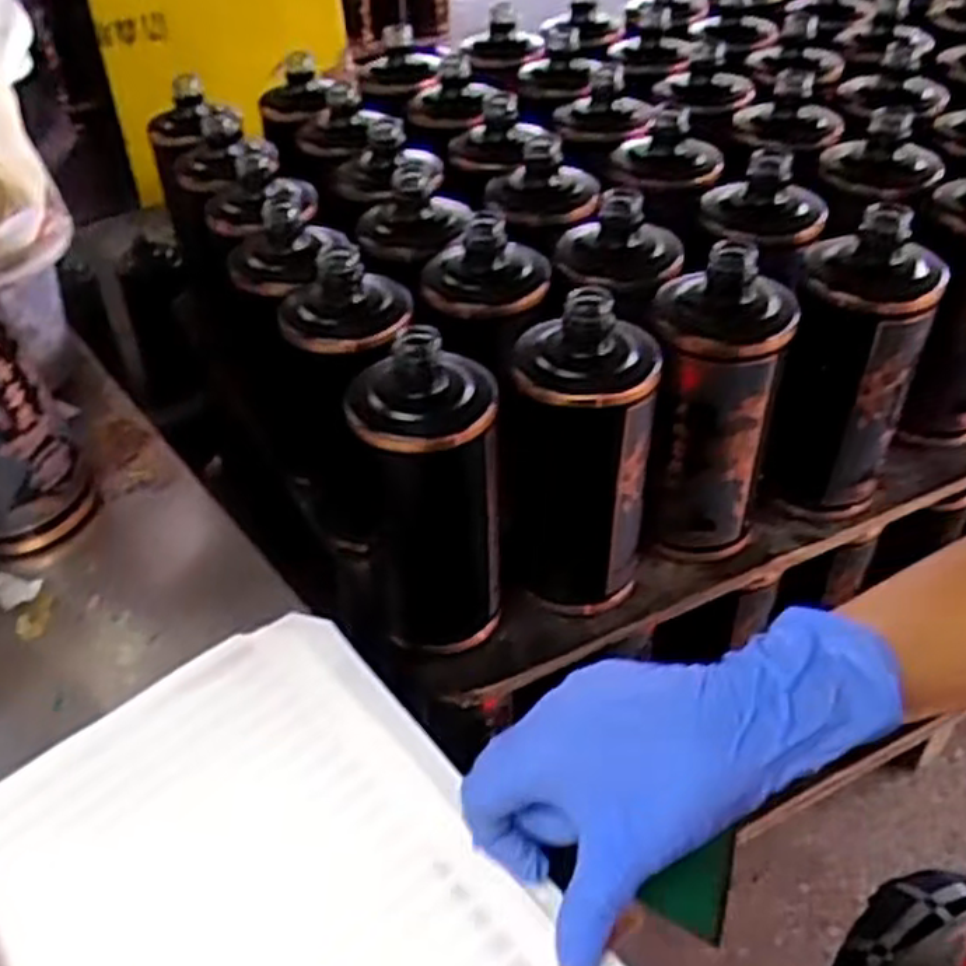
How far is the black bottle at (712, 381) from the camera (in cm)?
60.1
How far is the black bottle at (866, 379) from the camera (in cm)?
62.3
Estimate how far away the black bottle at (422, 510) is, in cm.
55.5
